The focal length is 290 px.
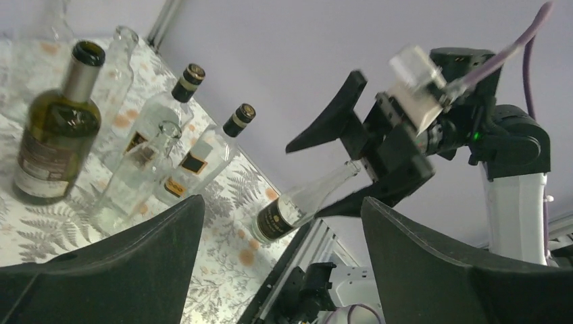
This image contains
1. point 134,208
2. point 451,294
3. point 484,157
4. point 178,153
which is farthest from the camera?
point 178,153

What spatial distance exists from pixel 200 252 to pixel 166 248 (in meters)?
0.516

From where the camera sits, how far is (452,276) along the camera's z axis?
69 mm

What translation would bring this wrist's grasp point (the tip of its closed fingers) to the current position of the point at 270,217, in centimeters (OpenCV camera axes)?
(-3.6, 9.7, 49.8)

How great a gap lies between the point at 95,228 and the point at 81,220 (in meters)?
0.025

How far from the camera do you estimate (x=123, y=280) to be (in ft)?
0.244

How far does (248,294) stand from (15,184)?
0.431m

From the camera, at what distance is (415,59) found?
24.9 centimetres

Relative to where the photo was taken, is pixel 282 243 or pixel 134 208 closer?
pixel 134 208

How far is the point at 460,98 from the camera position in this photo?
0.317m

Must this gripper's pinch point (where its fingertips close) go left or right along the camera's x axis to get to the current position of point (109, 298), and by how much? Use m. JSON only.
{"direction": "left", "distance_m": 0.040}

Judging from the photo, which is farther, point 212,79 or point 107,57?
point 212,79

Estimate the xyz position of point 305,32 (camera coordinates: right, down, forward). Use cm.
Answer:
(4.3, -32.3, 70.2)

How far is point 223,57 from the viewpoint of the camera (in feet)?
2.666

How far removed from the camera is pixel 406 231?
0.098 meters

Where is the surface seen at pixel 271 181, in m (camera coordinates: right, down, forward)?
(-0.049, 0.047, 0.855)

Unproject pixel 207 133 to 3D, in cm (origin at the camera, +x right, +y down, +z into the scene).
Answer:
(-13.5, -5.3, 48.6)

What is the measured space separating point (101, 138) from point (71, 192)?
112 mm

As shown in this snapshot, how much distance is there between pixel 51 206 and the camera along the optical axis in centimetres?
45.3

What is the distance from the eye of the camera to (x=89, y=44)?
0.985 ft

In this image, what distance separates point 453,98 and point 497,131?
0.096m

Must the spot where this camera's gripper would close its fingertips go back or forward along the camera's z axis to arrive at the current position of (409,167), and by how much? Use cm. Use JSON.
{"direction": "forward", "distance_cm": 11.9}

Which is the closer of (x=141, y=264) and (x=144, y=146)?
(x=141, y=264)

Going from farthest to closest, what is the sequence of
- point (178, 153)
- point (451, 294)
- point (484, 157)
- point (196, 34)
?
point (196, 34)
point (178, 153)
point (484, 157)
point (451, 294)

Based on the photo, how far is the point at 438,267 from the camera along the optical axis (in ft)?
0.248

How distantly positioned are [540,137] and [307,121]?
0.538 metres

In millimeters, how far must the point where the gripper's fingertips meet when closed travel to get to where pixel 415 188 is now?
178
